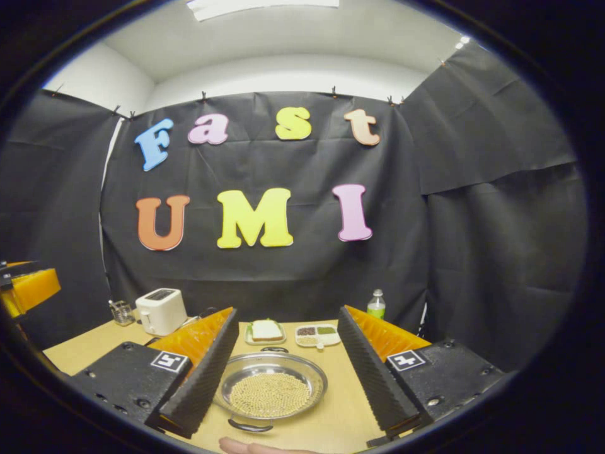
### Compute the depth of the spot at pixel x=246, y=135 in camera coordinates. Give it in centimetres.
approx. 98.3cm

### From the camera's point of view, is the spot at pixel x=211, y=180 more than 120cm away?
no

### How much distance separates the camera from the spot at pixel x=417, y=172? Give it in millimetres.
approx. 978mm

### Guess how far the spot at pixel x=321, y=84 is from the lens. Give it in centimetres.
approx. 109.0cm

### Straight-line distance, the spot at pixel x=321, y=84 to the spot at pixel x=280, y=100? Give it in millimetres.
approx. 379mm

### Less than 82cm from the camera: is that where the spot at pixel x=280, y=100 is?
no

